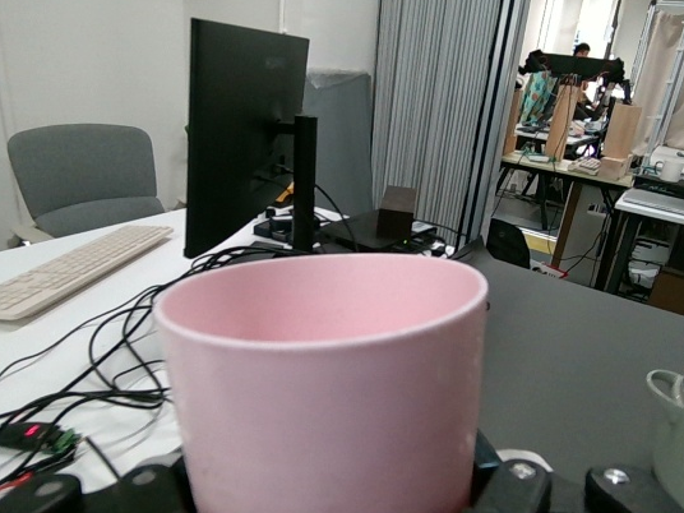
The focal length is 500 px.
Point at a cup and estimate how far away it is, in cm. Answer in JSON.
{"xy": [324, 375], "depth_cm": 8.0}
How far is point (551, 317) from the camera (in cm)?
97.3
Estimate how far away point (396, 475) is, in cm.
9.0
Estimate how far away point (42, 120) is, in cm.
195.8
